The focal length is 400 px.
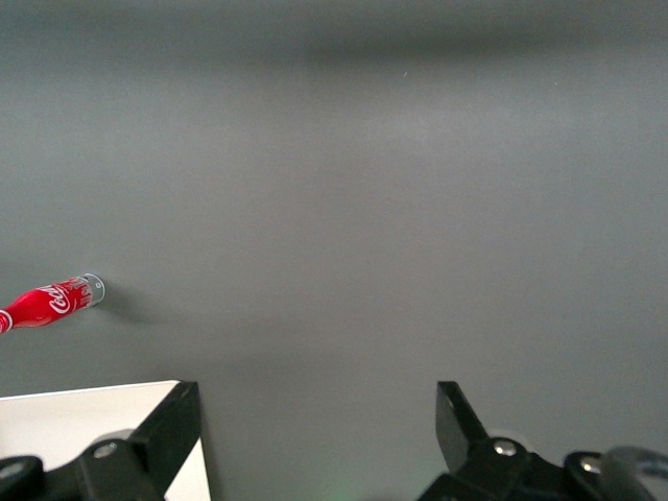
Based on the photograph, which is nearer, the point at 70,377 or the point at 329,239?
the point at 329,239

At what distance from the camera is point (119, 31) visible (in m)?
0.594

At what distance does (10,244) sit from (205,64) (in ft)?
1.418

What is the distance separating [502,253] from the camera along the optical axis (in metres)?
0.622

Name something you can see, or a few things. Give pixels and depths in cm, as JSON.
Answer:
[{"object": "tray", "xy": [85, 418], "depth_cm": 68.6}, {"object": "bottle", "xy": [53, 301], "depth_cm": 55.4}]

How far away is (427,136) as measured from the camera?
1.973 feet

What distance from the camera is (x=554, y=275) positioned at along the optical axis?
624 millimetres

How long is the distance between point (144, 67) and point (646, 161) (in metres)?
0.766

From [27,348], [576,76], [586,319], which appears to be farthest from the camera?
[27,348]

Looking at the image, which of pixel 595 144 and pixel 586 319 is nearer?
pixel 595 144

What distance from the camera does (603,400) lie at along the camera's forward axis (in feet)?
2.133

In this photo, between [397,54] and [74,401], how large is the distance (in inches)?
30.43

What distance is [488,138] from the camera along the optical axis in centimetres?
59.9

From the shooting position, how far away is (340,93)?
59.7 centimetres

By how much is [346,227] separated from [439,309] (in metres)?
0.198

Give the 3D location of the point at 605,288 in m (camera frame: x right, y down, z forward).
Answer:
(0.419, 0.059, 0.625)

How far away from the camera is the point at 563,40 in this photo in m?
0.575

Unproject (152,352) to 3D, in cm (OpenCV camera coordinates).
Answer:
(-31.0, 16.9, 66.7)
